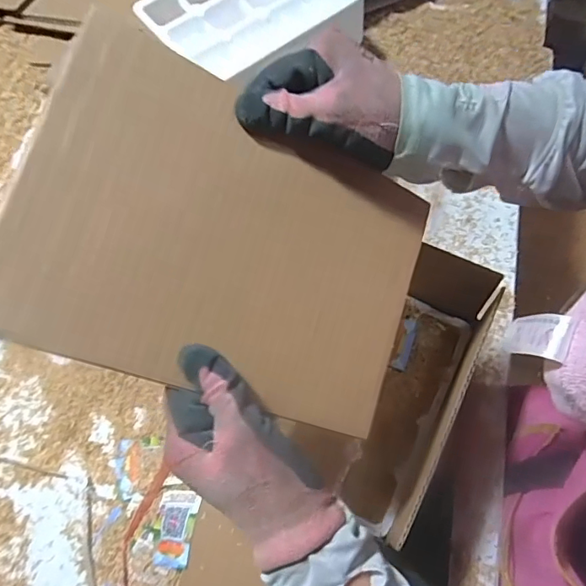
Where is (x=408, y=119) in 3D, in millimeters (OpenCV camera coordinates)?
(69, -102, 295)

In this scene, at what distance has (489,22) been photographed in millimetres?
732

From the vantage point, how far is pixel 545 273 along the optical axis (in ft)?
4.695

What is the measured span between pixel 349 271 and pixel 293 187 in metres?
0.065

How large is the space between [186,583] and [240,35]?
0.654 metres

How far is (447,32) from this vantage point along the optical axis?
749 millimetres

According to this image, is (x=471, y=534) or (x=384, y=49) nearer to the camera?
(x=471, y=534)

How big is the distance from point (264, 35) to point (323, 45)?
0.395 meters

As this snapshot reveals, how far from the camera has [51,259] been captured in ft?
0.873

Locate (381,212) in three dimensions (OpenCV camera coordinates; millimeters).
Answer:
(62, -55, 342)

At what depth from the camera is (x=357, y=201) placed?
1.099 ft

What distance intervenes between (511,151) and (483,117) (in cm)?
3.8

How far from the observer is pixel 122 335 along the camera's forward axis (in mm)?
275

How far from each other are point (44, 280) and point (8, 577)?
0.506 meters

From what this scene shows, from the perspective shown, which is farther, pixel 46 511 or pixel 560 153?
pixel 46 511

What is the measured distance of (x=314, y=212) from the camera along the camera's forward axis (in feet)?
1.076

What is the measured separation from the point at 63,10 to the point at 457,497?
3.181 feet

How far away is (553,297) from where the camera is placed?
4.734 feet

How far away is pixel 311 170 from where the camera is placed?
32.4 cm

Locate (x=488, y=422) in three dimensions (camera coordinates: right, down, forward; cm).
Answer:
(24.4, 16.1, 58.5)

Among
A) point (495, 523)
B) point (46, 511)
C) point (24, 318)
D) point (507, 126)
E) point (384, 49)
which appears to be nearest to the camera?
point (24, 318)

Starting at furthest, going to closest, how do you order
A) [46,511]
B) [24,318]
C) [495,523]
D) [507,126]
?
1. [46,511]
2. [495,523]
3. [507,126]
4. [24,318]

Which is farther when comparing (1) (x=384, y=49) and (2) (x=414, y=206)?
(1) (x=384, y=49)
